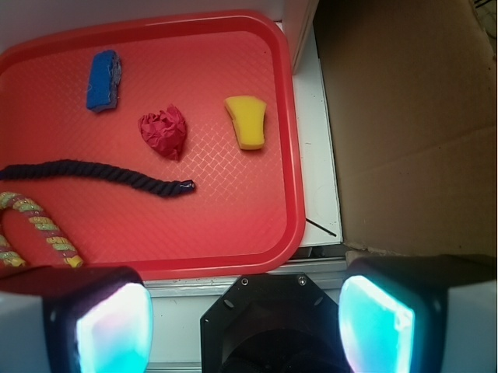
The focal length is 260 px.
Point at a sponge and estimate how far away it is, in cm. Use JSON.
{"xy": [247, 121], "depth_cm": 29.3}
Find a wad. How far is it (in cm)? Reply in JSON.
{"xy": [164, 130], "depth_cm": 28.4}
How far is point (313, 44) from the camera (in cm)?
32.2
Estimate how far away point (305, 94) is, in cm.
31.7
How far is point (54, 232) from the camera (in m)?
0.295
